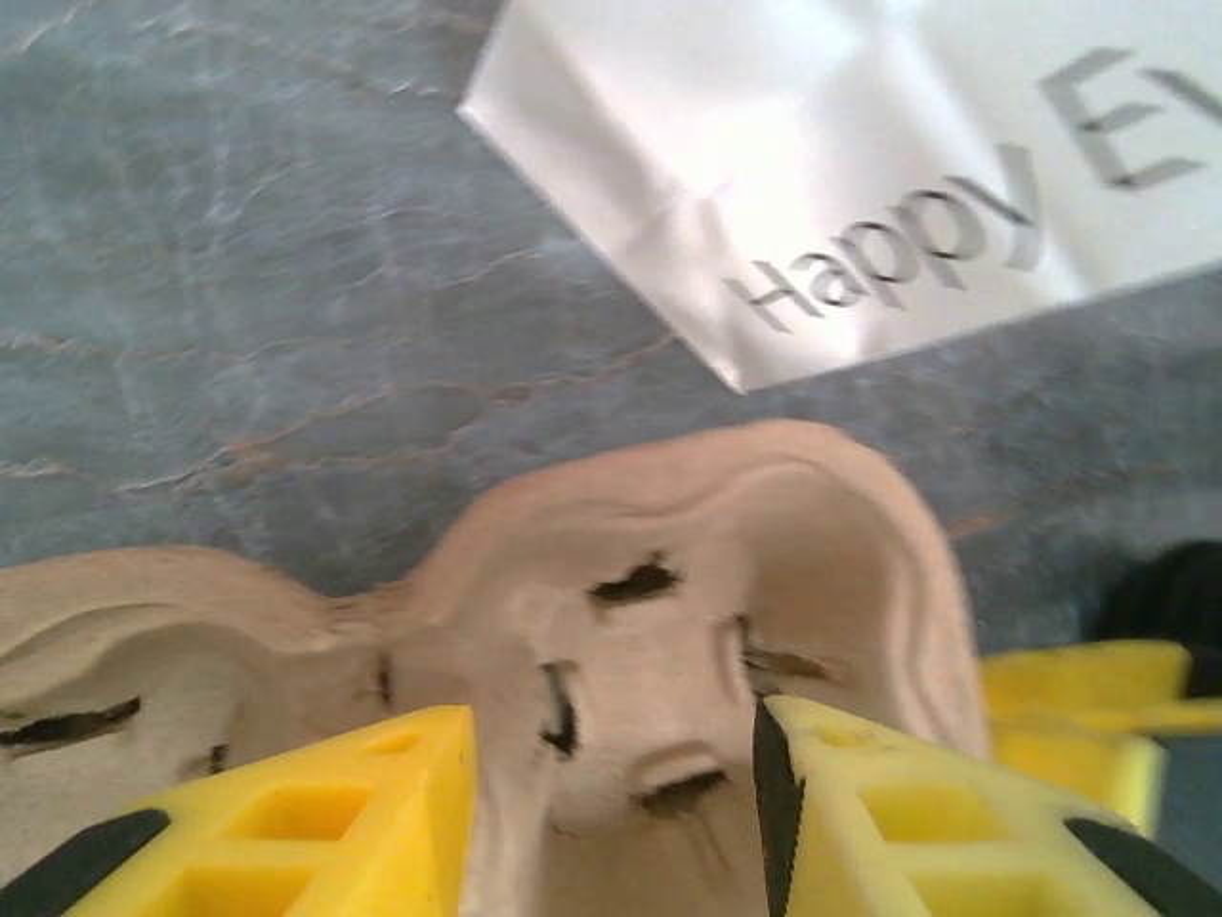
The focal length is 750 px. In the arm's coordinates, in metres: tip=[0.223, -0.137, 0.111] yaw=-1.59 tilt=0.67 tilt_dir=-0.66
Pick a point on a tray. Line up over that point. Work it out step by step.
Tray: pixel (669, 556)
Where the gripper would land: (437, 628)
Gap right in the picture ≈ 0.034 m
Gap up in the picture ≈ 0.019 m
Picture right, in the arm's axes = (cos(yaw), sin(yaw)) = (cos(-1.59), sin(-1.59)) = (-0.019, -1.000)
Picture up, in the arm's axes = (-sin(yaw), cos(yaw)) = (1.000, -0.019)
Move = gap right × picture right + gap up × picture up = 0.034 × (-0.019, -1.000) + 0.019 × (1.000, -0.019) = (0.018, -0.034) m
New position = tip + move = (0.223, -0.137) + (0.018, -0.034) = (0.241, -0.171) m
Length of the move = √(0.018² + (-0.034)²) = 0.038 m
Lined up to begin with (within 0.02 m)? 0.038 ≥ 0.02, so no
